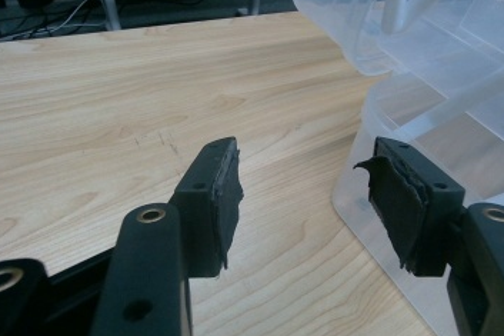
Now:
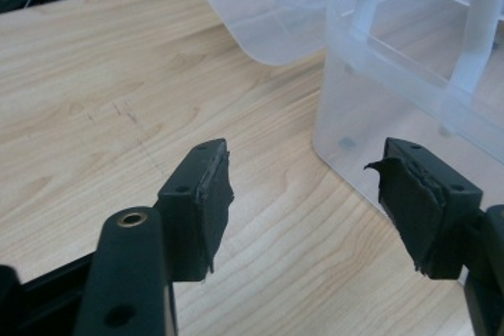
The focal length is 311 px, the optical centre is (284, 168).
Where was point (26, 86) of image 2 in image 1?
[85, 104]
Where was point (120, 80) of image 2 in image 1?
[167, 111]
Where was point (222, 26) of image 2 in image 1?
[264, 73]
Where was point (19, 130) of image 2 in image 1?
[74, 145]
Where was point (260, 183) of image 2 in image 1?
[281, 229]
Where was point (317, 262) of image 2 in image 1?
[324, 312]
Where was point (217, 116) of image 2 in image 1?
[249, 159]
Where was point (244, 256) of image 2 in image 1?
[259, 296]
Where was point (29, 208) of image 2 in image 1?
[75, 219]
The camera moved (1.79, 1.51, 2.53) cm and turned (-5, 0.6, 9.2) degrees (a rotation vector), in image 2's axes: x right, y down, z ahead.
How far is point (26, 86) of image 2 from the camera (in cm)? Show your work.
Same point in image 1: (85, 104)
Lens distortion: small
Without the rotation = (85, 104) rotated by (5, -0.6, -9.2) degrees = (67, 109)
Disparity in x = 67 − 26 = 41 px
Pixels from centre = 67 − 284 = -217 px
Depth = (focal length × move right − pixels from centre × move ahead) ÷ disparity = (311 × 1.79 − (-217) × 2.53) ÷ 41 = (556.69 − (-549.01)) ÷ 41 = 1105.7 ÷ 41 = 27.0 cm
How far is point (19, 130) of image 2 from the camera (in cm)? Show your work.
Same point in image 1: (74, 145)
Lens distortion: small
Without the rotation = (74, 145) rotated by (5, -0.6, -9.2) degrees = (65, 152)
Disparity in x = 65 − 19 = 46 px
Pixels from centre = 65 − 284 = -219 px
Depth = (focal length × move right − pixels from centre × move ahead) ÷ disparity = (311 × 1.79 − (-219) × 2.53) ÷ 46 = (556.69 − (-554.07)) ÷ 46 = 1110.76 ÷ 46 = 24.1 cm
